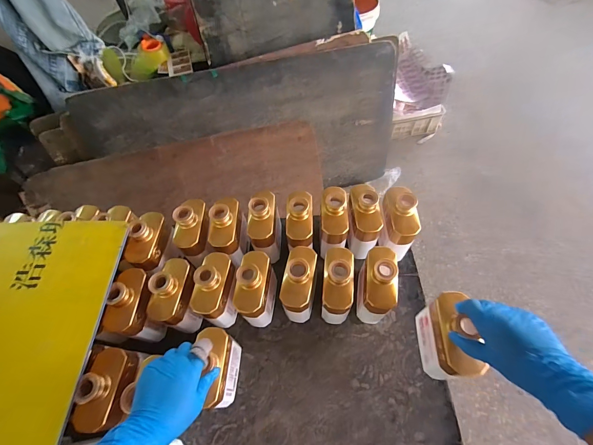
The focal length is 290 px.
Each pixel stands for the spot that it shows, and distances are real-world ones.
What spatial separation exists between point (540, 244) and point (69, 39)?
2128 millimetres

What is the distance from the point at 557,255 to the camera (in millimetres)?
1352

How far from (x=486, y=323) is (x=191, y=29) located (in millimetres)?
1395

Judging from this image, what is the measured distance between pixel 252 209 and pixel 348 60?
87.7 cm

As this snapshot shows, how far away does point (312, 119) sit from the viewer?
1228 mm

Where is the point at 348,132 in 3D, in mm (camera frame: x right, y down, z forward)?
(232, -407, 1297)

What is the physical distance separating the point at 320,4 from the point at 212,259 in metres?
1.16

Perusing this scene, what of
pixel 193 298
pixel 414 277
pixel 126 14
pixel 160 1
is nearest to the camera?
pixel 193 298

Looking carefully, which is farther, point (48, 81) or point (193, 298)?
point (48, 81)

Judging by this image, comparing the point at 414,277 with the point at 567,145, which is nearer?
the point at 414,277

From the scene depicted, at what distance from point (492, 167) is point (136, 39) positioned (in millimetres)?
1945

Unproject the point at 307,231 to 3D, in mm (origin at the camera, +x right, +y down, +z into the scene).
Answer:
(21, 18, 568)

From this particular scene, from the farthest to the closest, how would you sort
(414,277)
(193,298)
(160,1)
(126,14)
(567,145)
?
(567,145), (160,1), (126,14), (414,277), (193,298)

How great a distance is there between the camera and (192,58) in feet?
4.00

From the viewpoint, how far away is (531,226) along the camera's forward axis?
4.757ft

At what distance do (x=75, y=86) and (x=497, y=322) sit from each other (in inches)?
62.88

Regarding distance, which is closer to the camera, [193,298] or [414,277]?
[193,298]

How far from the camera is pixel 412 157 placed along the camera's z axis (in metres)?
1.70

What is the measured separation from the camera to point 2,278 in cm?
54.7

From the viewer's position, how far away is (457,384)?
1.09m

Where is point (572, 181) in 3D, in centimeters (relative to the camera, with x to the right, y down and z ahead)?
(149.7, -22.5, 156.9)

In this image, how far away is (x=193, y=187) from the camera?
1243 millimetres

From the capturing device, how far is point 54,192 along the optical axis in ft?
3.93
